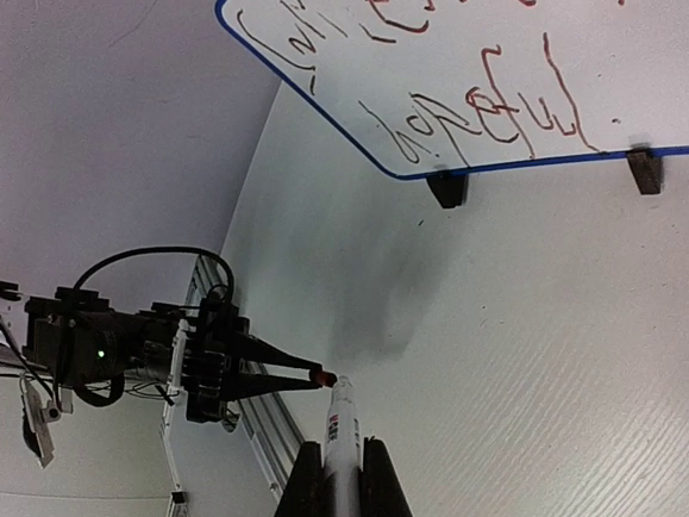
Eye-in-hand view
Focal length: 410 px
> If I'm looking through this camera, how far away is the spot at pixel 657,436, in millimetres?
about 170 millimetres
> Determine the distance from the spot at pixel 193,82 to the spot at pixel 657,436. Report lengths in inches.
about 29.0 inches
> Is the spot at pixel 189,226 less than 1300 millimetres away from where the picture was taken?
yes
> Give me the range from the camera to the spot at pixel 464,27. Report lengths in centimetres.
about 17.8 centimetres
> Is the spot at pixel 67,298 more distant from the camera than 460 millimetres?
no
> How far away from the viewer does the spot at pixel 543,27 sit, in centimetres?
about 15.4 centimetres
